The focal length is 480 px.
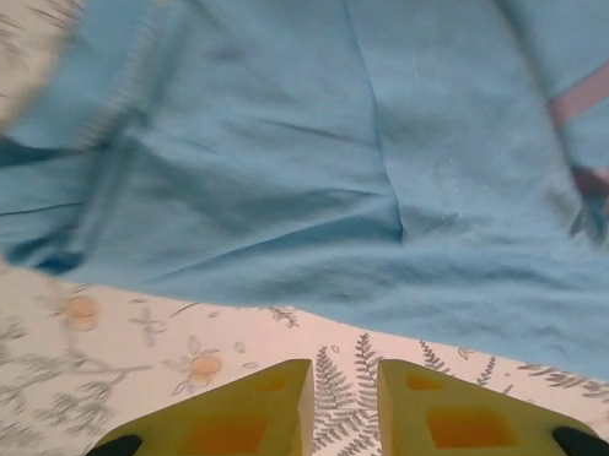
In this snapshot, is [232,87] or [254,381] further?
[232,87]

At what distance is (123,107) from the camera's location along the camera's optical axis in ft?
0.505

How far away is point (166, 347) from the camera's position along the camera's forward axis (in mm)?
210

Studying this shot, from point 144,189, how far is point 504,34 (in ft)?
0.432

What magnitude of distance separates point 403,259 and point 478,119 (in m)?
0.065

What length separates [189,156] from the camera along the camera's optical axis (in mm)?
165

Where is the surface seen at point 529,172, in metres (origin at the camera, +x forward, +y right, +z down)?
(0.162, 0.079, -0.020)

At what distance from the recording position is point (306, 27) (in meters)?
0.146

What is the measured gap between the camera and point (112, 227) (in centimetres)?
17.2

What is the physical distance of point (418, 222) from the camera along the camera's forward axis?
17.8 centimetres

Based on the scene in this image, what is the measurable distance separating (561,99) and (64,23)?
0.166 metres

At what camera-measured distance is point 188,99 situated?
154 mm

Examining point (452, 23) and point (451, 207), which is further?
point (451, 207)

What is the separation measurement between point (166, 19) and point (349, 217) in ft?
0.295

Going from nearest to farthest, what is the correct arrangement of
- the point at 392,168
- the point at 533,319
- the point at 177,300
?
the point at 392,168 < the point at 177,300 < the point at 533,319

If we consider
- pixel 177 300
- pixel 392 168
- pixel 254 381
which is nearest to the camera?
pixel 254 381

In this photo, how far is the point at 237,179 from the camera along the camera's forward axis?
0.557 feet

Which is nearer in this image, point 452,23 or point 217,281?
point 452,23

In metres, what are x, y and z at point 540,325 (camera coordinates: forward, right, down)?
(0.228, 0.116, 0.048)

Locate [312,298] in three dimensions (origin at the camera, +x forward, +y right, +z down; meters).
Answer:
(0.202, 0.004, 0.029)

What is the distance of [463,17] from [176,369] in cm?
18.3

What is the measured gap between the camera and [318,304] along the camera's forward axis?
0.205 m

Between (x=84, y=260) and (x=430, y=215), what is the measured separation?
12.6 centimetres
